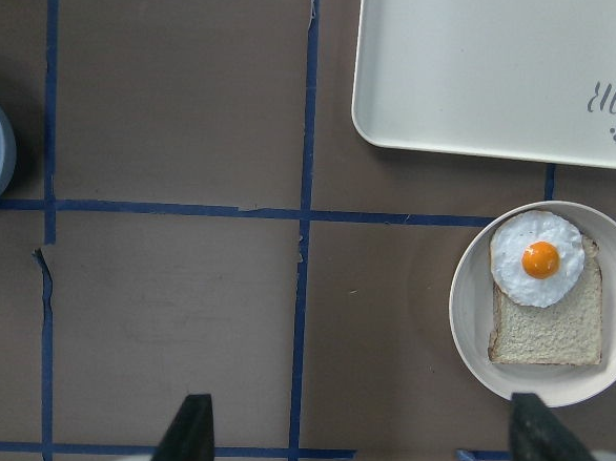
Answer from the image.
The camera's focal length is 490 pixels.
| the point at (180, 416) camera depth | 13.1 cm |
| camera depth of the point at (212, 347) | 47.6 cm |
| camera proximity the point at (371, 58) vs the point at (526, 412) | The point at (526, 412) |
